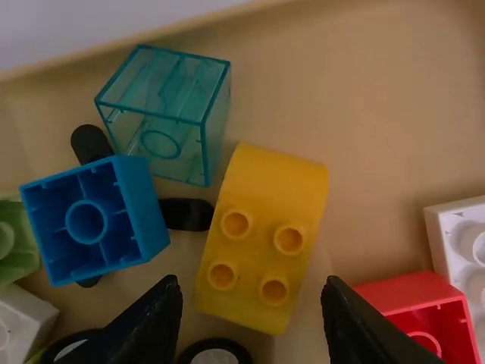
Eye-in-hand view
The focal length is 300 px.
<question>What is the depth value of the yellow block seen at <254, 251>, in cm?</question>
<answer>9.0</answer>
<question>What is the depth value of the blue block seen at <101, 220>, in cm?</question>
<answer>9.2</answer>
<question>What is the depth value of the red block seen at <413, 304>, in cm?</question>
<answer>8.9</answer>
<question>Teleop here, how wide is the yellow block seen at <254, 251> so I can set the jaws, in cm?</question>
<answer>3.2</answer>
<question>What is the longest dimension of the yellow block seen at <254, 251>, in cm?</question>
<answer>5.7</answer>
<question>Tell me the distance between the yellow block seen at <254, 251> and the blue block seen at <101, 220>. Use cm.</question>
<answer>4.9</answer>
